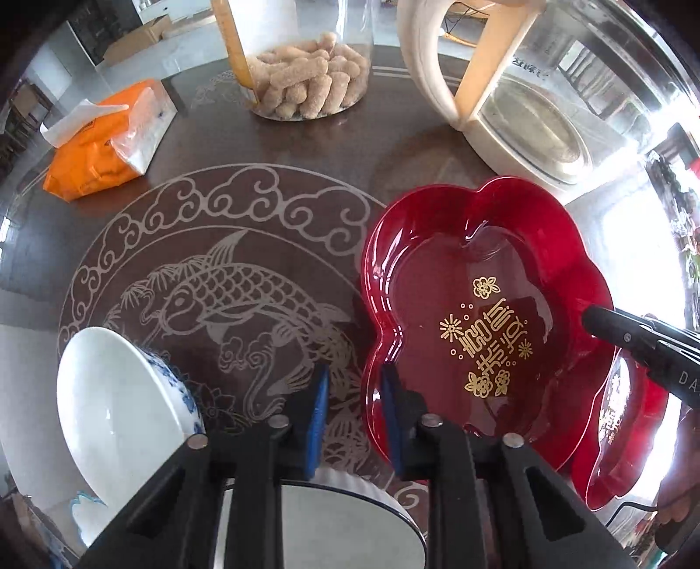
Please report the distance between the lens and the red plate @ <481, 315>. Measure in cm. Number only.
14.8
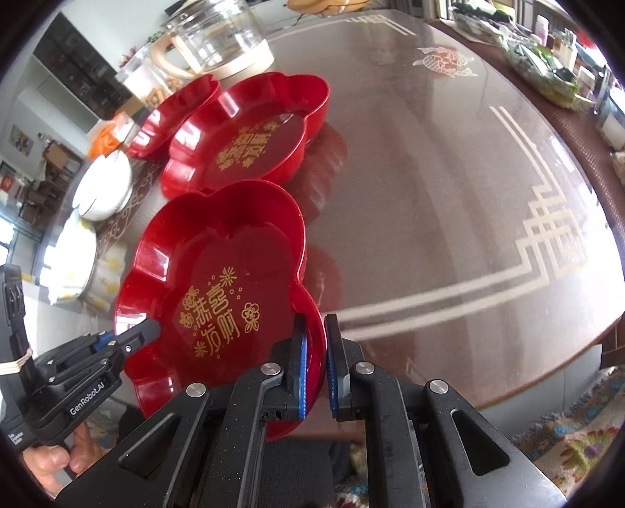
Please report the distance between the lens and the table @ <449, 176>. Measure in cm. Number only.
15.5
